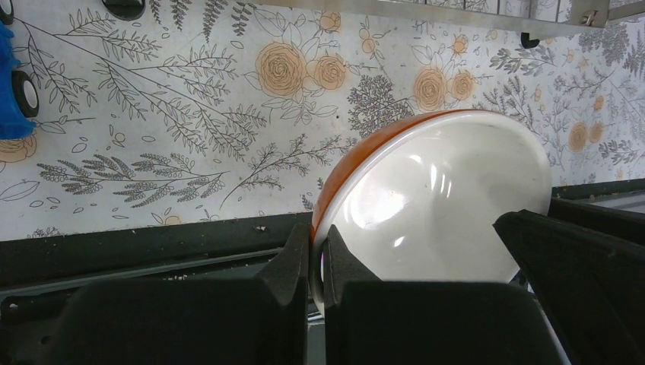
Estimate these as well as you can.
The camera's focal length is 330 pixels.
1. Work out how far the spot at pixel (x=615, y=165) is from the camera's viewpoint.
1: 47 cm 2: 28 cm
1
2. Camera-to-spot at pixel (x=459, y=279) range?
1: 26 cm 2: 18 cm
2
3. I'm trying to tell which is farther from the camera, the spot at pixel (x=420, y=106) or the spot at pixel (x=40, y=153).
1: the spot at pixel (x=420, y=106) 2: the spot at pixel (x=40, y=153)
1
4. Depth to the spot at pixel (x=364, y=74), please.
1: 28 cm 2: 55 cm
1
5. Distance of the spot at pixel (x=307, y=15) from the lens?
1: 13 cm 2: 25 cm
2
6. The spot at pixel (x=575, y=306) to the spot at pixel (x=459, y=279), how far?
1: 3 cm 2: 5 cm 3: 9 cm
2
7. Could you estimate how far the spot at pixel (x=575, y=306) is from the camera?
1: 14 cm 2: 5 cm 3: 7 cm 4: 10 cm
1
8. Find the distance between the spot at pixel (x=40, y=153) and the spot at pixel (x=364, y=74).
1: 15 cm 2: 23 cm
2
